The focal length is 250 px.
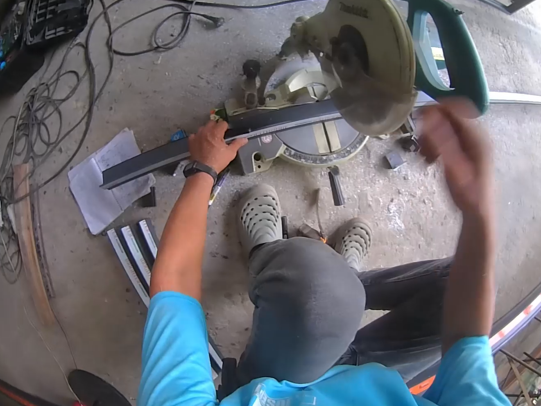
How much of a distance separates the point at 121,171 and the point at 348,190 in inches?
24.70

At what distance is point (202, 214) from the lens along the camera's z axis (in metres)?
0.443

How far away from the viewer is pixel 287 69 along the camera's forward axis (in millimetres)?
583

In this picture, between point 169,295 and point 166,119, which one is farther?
point 166,119

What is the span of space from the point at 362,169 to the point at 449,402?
0.658 m

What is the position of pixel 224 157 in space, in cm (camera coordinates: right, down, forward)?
(-9.8, -9.6, 51.9)

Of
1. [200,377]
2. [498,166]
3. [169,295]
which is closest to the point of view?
[200,377]

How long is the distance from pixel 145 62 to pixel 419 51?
27.77 inches

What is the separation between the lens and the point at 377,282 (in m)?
0.558

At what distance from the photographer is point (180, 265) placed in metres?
0.355

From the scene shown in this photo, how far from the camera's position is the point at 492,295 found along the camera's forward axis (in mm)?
223

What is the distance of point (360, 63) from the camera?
0.314m

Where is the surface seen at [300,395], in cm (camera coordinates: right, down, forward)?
(2.9, 22.8, 23.3)

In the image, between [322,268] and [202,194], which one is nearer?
[322,268]

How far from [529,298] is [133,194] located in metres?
2.441

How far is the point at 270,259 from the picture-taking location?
295 mm

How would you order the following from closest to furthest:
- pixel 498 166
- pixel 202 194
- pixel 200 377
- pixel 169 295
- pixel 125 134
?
pixel 200 377 < pixel 169 295 < pixel 202 194 < pixel 125 134 < pixel 498 166

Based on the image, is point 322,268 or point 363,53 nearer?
point 322,268

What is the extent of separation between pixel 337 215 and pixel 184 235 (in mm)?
482

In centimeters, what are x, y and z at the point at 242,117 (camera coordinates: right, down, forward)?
(-7.0, -20.1, 57.2)

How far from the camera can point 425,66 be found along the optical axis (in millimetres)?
280

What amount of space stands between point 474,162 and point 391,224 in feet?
2.026

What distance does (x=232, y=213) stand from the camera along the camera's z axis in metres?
0.695
